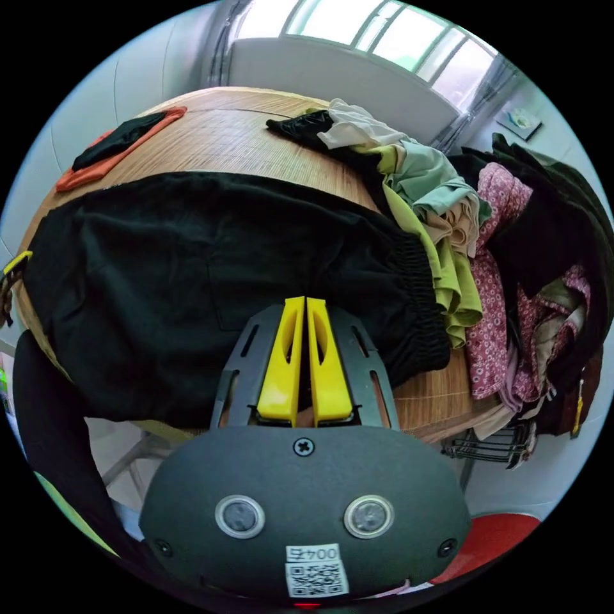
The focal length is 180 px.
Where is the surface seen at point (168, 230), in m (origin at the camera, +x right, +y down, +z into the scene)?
(-0.155, -0.090, 0.151)

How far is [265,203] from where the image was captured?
0.600 feet

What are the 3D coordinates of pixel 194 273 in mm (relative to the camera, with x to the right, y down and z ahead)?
(-108, -36, 149)

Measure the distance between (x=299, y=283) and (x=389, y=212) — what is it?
0.240 m

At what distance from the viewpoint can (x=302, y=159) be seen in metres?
0.288

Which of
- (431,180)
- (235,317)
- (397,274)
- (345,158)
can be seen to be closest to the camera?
(235,317)

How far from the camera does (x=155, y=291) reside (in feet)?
0.435

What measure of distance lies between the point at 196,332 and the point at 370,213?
9.43 inches

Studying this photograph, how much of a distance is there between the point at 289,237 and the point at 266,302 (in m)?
0.079

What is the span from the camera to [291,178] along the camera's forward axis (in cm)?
25.1

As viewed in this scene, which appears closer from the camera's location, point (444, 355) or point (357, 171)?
point (444, 355)

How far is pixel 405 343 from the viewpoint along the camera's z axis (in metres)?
0.156

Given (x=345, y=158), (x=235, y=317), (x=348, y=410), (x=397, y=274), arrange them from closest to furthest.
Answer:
(x=348, y=410), (x=235, y=317), (x=397, y=274), (x=345, y=158)

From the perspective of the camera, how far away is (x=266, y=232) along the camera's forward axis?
18.1 cm

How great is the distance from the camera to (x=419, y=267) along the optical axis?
0.196m

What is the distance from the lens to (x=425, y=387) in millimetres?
184

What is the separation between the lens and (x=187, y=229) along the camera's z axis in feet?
0.520

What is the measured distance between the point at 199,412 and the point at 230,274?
0.127 meters

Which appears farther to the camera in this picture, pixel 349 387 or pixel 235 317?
pixel 235 317

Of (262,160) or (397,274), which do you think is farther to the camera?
(262,160)

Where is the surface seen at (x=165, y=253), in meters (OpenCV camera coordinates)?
(-0.147, -0.060, 0.146)

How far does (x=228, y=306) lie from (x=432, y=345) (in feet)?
0.684

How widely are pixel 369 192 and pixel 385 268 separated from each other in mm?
232
